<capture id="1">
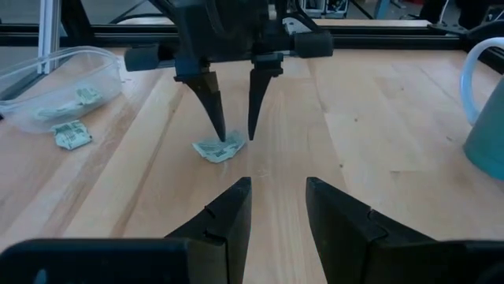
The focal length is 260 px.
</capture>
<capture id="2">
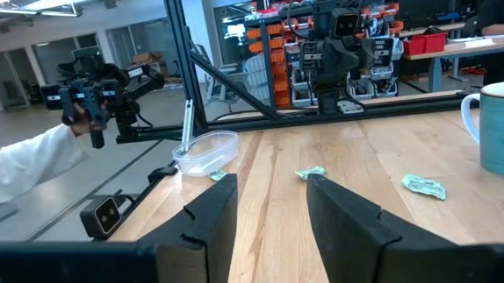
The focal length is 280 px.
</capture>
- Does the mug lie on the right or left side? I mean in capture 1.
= right
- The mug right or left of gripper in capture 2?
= right
